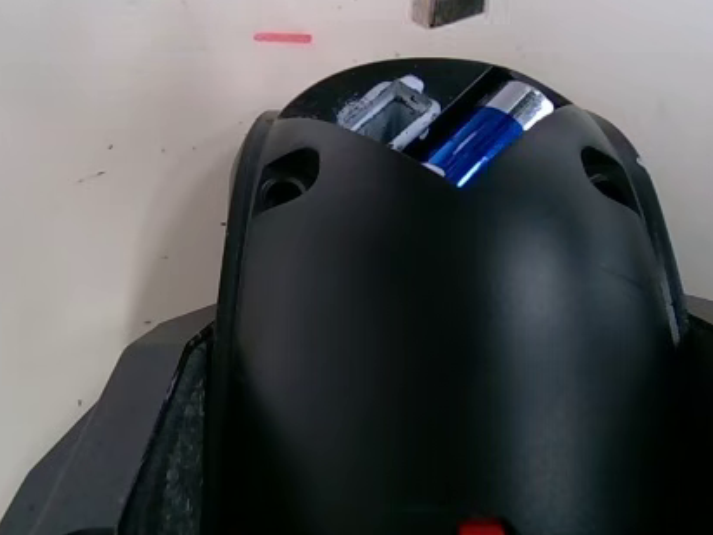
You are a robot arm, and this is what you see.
[request] Between the blue battery at <486, 131> and the spot at pixel <637, 280>, how far is it? Give it in m. Digits only.
[reply] 0.029
[request] Of the two, the spot at pixel <500, 409> and the blue battery at <486, 131>, which is closest to the camera?
[reply] spot at pixel <500, 409>
[request] How far does the spot at pixel <75, 172> lie from the point of view of this shot? Give it in m. Digits only.
[reply] 0.117
[request] How far off is the spot at pixel <392, 106> from whoever took this picture? Give it in m. Digits only.
[reply] 0.102
[request] Estimate how far from the lens the spot at pixel <184, 47> is. Give it in m. Digits only.
[reply] 0.135
[request] Looking at this photo, what's the depth of the spot at pixel <594, 508>? Give it in m. Digits only.
[reply] 0.071
[request] Has the spot at pixel <637, 280> got more than 0.05m of space between it and the camera? (Y/N)
[reply] Y
